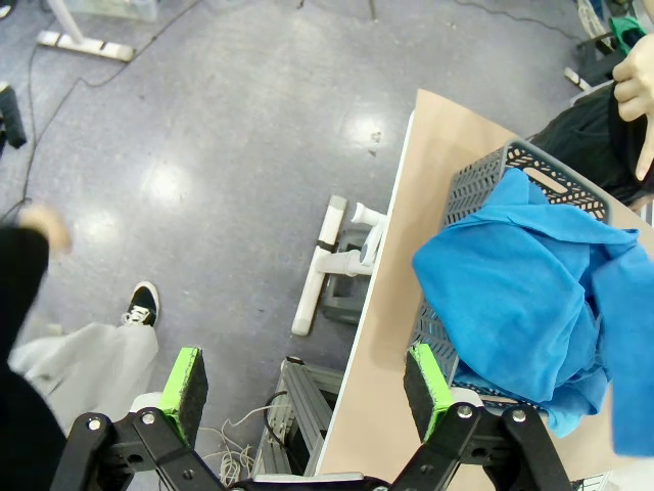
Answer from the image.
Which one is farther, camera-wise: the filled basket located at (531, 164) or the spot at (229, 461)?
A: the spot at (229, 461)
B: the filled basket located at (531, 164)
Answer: A: the spot at (229, 461)
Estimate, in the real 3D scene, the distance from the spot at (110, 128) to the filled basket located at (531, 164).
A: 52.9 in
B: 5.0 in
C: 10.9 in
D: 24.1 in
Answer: A: 52.9 in
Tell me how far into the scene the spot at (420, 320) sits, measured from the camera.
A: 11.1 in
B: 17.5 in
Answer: B: 17.5 in
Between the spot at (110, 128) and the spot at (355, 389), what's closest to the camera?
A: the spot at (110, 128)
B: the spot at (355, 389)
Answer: B: the spot at (355, 389)
